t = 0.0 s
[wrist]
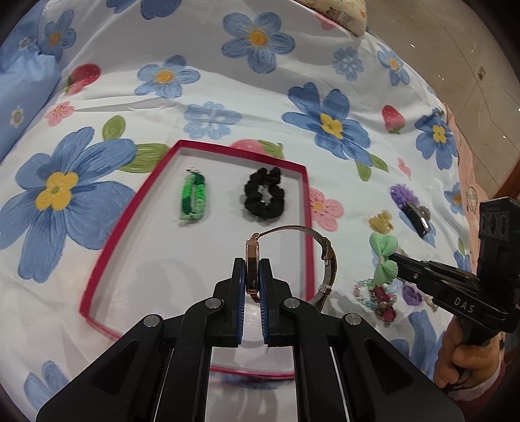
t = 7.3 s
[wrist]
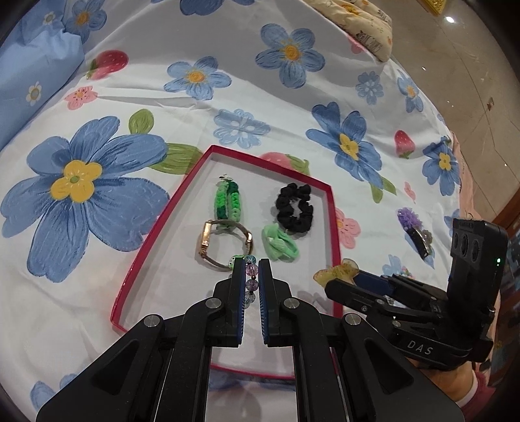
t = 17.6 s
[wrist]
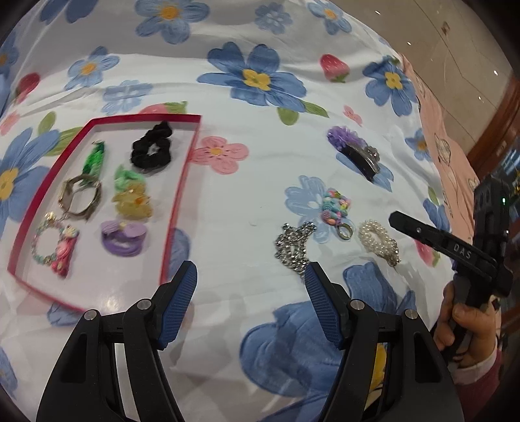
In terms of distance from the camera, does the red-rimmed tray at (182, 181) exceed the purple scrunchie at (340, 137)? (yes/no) no
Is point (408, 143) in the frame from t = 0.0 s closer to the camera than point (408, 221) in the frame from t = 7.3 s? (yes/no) no
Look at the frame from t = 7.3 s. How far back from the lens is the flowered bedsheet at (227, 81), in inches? 14.8 inches
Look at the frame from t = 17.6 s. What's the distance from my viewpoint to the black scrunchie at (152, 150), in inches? 9.4 inches
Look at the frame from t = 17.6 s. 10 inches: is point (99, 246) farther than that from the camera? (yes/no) no
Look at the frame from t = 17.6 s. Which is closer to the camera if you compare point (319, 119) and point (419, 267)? point (419, 267)
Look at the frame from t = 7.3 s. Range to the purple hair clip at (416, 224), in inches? 15.1 inches
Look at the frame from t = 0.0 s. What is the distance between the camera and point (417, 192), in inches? 18.5 inches
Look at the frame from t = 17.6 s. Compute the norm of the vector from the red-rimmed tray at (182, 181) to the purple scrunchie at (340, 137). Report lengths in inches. 12.9 inches
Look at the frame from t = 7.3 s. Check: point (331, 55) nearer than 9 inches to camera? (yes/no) no
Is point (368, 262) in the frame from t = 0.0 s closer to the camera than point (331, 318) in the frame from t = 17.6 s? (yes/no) no
